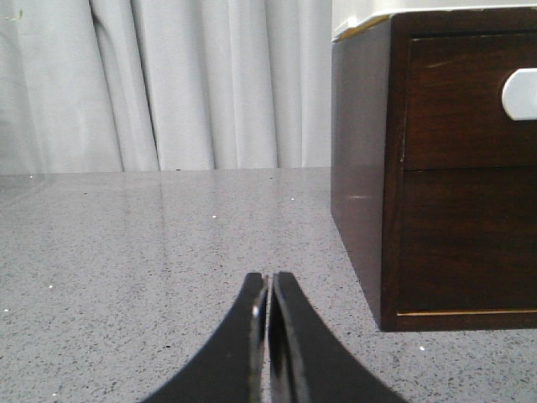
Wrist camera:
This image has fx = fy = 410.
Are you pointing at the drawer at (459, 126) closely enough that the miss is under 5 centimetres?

no

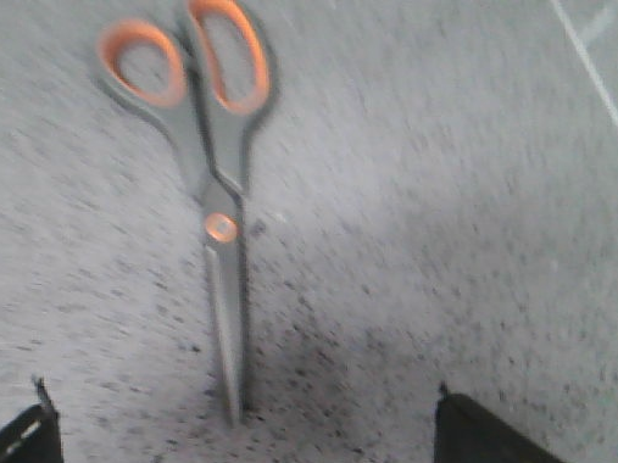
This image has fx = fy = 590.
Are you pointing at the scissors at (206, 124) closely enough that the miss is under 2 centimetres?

no

